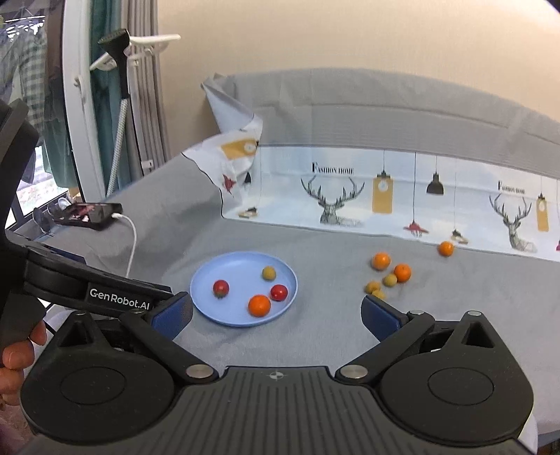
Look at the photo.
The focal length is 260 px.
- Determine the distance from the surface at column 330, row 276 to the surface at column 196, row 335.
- 28.1 cm
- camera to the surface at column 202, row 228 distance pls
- 62.6 cm
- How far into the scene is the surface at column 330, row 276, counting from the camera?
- 51.4 cm
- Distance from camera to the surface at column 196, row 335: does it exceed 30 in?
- No
